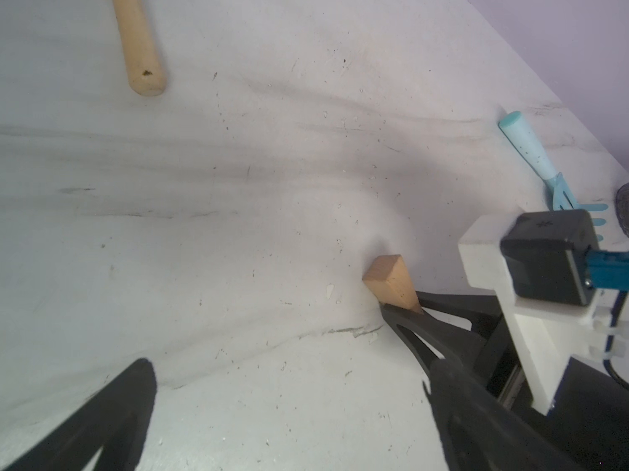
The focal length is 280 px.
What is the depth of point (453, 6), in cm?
37.3
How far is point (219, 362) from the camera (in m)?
0.185
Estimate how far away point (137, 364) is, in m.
0.089
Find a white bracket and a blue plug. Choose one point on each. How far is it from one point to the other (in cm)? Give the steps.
White bracket: pixel (510, 320), depth ≈ 14.5 cm
Blue plug: pixel (620, 273), depth ≈ 11.9 cm
Offset across the image ≈ 3.8 cm
Depth offset = 14.5 − 11.9 = 2.6 cm
Straight-line distance = √(offset across the image² + depth offset²) = √(3.8² + 2.6²) = 4.6 cm
